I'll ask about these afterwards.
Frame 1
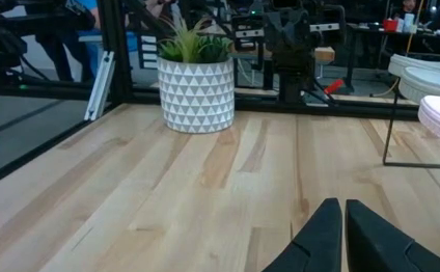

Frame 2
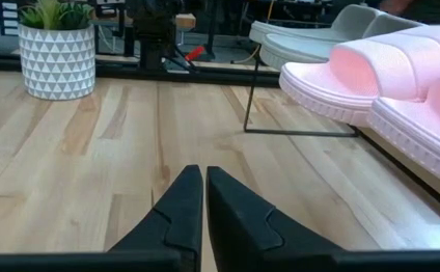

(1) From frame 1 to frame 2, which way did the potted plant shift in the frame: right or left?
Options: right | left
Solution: left
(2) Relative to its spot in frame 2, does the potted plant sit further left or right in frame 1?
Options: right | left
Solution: right
